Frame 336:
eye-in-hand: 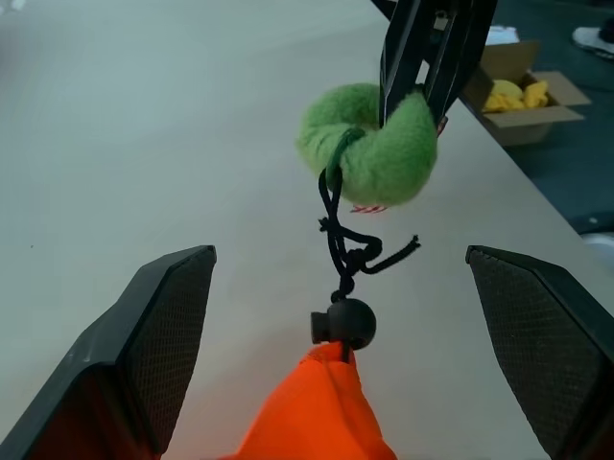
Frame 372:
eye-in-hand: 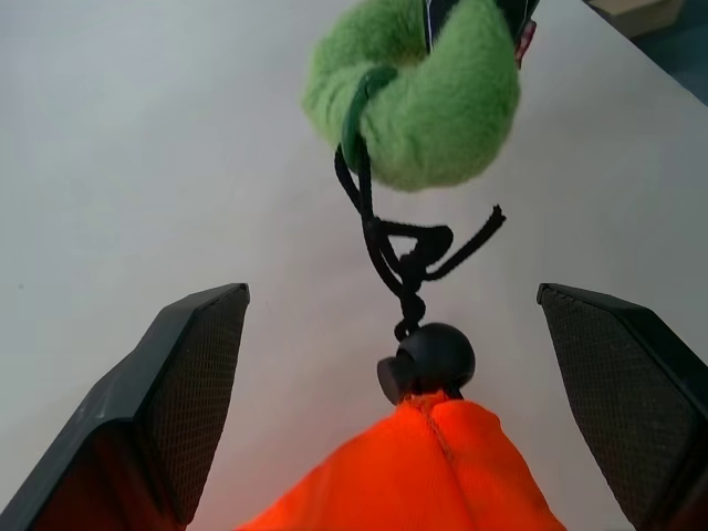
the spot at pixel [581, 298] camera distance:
88 millimetres
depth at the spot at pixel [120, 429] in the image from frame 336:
62 millimetres
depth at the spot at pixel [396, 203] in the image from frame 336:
123 millimetres
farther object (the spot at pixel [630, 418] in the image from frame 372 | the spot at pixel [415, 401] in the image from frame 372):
the spot at pixel [415, 401] in the image from frame 372
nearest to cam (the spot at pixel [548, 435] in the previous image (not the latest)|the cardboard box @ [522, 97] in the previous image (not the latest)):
the spot at pixel [548, 435] in the previous image (not the latest)
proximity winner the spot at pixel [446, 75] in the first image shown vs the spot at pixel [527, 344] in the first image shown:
the spot at pixel [527, 344] in the first image shown
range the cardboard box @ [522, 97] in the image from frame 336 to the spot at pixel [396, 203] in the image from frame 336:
1064 millimetres
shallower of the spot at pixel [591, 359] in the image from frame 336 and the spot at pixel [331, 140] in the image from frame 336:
the spot at pixel [591, 359] in the image from frame 336
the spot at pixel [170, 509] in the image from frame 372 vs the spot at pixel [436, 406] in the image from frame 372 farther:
the spot at pixel [436, 406] in the image from frame 372
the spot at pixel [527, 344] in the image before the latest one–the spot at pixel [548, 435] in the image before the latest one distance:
17 millimetres
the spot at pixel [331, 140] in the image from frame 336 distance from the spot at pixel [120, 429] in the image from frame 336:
102 millimetres
